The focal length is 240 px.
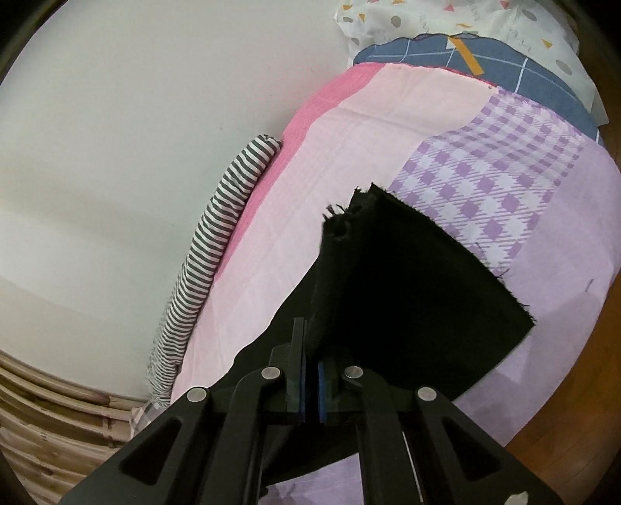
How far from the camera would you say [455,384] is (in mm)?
120

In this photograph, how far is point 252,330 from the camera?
344mm

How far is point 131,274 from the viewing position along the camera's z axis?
0.599 meters

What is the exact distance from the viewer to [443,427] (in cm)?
4.9

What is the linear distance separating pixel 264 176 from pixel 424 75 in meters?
0.375

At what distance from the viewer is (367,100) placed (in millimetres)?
319

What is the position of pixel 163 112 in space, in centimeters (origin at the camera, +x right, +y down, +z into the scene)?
(-34.7, -36.2, 41.2)

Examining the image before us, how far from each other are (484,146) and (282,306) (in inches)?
11.22

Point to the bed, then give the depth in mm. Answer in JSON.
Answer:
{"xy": [408, 128], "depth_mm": 219}

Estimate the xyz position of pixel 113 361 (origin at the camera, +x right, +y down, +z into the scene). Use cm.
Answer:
(-86.8, 43.6, 73.8)

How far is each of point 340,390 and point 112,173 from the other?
68.6 cm

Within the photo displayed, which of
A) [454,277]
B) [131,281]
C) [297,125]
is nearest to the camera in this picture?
[454,277]

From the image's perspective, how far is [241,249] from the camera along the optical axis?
46.7 cm

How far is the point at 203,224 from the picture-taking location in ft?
1.688

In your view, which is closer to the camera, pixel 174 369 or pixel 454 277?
pixel 454 277

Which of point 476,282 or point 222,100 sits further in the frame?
point 222,100

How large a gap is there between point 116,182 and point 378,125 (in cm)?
62.0

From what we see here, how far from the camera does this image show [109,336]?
26.43 inches
